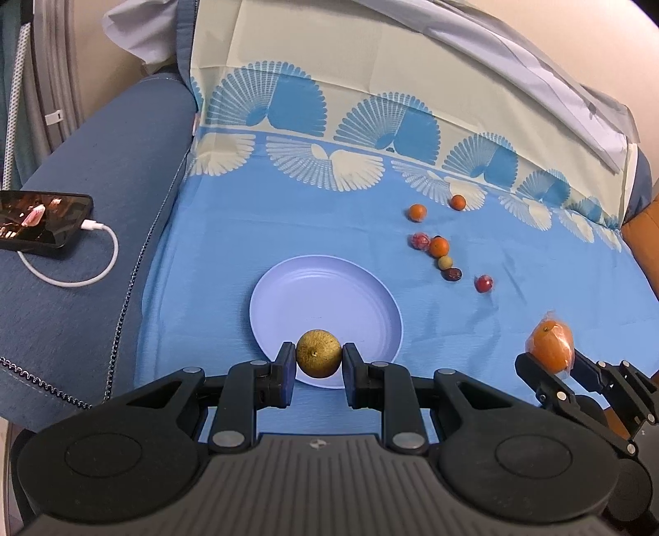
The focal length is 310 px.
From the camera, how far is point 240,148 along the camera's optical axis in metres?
0.608

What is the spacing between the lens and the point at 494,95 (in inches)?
23.52

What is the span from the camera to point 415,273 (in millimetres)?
495

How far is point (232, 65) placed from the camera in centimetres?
50.1

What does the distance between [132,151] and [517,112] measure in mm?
893

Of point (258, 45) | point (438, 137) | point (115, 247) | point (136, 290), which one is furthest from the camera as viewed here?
point (438, 137)

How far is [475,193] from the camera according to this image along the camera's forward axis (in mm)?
718

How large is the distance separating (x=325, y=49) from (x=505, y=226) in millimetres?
586

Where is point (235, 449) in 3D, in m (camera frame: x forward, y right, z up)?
(0.057, -0.018, -0.037)

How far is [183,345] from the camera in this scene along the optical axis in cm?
33.2

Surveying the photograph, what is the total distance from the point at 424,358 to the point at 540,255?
49.6 cm

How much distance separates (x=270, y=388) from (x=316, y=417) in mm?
249

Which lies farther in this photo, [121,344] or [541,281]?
[541,281]

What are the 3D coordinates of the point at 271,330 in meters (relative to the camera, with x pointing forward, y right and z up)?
(0.368, -0.060, -0.067)

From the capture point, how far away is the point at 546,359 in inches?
6.32

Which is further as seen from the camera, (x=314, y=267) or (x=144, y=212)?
(x=314, y=267)

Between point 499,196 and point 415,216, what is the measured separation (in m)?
0.380

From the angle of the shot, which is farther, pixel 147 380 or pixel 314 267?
pixel 314 267

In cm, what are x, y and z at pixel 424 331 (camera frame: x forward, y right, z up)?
(42.1, 15.1, -8.0)

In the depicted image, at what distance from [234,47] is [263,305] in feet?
1.723

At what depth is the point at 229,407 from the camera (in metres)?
0.073

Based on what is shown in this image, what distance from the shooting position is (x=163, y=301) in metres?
0.357

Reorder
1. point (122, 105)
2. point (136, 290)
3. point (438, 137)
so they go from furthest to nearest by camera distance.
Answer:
1. point (438, 137)
2. point (122, 105)
3. point (136, 290)
